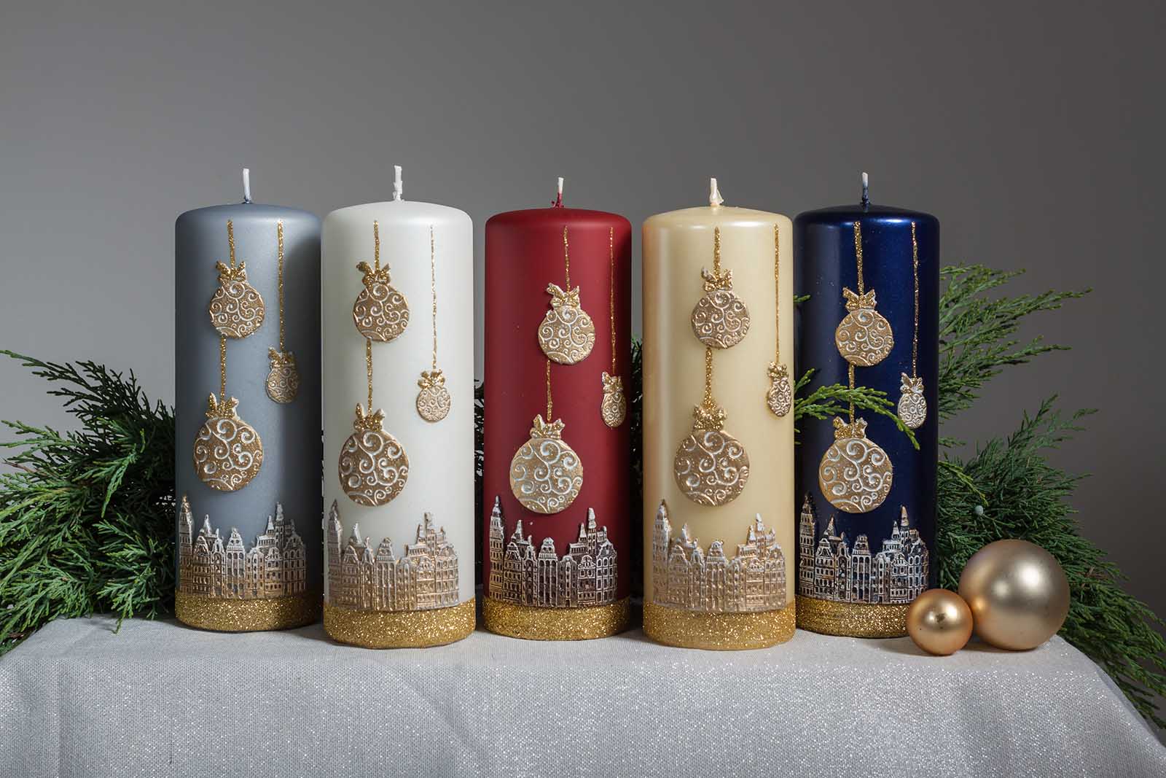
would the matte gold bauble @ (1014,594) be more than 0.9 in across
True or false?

True.

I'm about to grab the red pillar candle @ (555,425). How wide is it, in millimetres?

Approx. 65 mm.

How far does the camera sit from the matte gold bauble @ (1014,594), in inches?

Approx. 32.3 in.

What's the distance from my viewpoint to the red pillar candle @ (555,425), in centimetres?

Approx. 83.9 cm.

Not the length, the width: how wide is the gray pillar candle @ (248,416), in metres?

Approx. 0.066 m.

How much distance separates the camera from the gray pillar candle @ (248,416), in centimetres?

Approx. 86.2 cm.

